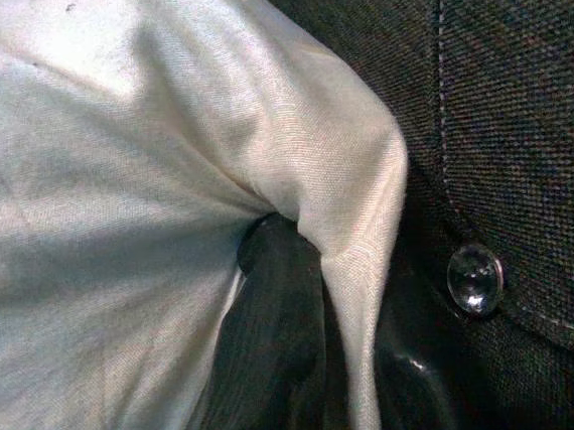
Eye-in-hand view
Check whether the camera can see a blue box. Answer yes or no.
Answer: no
